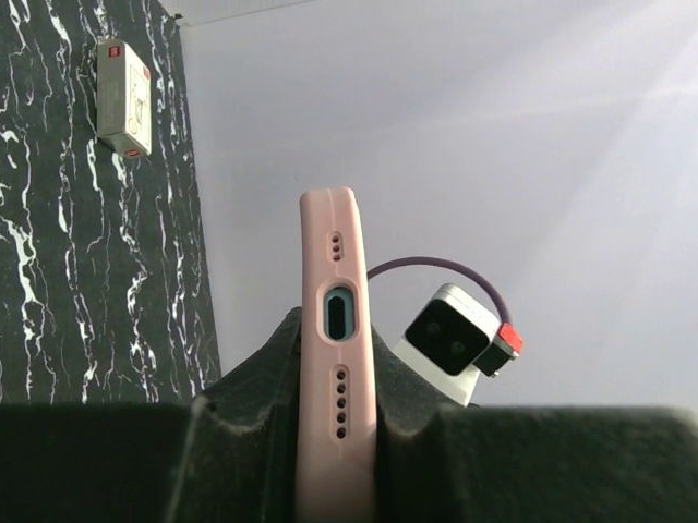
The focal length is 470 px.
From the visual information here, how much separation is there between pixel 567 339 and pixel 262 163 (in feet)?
1.849

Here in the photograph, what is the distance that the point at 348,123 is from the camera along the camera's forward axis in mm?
779

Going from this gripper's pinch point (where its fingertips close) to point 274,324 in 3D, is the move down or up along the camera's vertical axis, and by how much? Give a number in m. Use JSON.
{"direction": "down", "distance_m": 0.085}

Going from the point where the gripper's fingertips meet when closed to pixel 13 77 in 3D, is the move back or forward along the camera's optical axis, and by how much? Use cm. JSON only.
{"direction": "forward", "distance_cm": 21.8}

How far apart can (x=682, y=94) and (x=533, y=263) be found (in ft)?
1.119

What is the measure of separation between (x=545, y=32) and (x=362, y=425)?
2.757 feet

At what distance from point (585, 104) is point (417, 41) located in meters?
0.283

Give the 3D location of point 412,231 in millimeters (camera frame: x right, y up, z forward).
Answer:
(102, 48, 765)

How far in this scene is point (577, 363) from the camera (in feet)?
2.406

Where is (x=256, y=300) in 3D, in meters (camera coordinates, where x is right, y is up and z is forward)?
(-0.153, -0.064, 0.779)

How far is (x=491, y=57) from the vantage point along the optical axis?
2.497ft

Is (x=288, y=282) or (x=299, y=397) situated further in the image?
(x=288, y=282)

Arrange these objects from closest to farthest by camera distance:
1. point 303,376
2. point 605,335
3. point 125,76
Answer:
point 303,376 → point 125,76 → point 605,335

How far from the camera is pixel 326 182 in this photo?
77.8 cm

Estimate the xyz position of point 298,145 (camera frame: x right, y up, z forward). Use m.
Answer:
(-0.084, 0.192, 0.783)

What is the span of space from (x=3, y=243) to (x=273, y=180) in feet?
1.587

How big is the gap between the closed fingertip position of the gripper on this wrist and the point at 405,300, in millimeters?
622

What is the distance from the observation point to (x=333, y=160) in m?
0.778

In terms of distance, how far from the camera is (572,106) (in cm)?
74.5

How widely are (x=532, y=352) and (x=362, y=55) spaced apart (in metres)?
0.553

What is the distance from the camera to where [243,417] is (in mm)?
69

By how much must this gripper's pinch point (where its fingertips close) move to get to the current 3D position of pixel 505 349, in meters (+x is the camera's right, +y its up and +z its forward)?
(0.096, -0.032, 0.125)

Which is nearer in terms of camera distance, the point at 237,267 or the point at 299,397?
the point at 299,397

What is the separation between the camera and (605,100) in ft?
2.427

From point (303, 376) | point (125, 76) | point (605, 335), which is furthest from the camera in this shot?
point (605, 335)

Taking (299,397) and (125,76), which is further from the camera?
(125,76)

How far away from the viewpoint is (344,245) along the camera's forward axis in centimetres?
10.5
